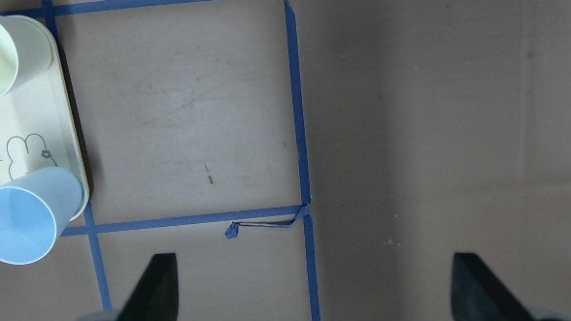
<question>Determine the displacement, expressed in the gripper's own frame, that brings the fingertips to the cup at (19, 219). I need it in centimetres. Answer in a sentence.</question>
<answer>Go 28.2 centimetres to the left, 9.6 centimetres down and 28.4 centimetres forward.</answer>
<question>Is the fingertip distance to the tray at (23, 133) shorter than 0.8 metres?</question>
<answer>yes</answer>
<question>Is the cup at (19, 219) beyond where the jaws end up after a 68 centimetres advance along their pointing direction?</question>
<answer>no</answer>
